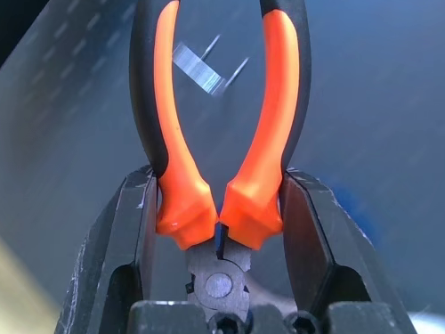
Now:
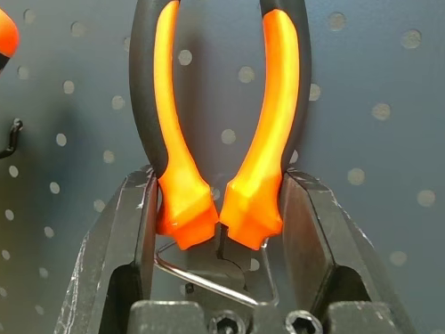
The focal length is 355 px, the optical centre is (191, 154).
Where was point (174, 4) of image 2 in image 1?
moved
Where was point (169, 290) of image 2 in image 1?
hidden
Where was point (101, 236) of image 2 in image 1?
on the gripper
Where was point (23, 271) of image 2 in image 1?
[75, 67]
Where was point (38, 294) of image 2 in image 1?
[79, 85]
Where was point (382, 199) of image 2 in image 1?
hidden
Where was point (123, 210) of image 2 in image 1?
on the gripper
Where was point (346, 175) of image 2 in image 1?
hidden
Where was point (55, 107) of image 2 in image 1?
out of view
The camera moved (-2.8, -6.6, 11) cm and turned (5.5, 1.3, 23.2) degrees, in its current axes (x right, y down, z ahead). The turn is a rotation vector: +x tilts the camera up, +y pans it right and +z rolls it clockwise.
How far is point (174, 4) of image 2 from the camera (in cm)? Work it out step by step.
Match in image 1: it moved, so can't triangulate
Estimated depth ~ 12.0 cm
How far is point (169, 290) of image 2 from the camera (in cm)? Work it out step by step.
Match in image 1: hidden, so can't triangulate
Estimated depth ~ 17.8 cm
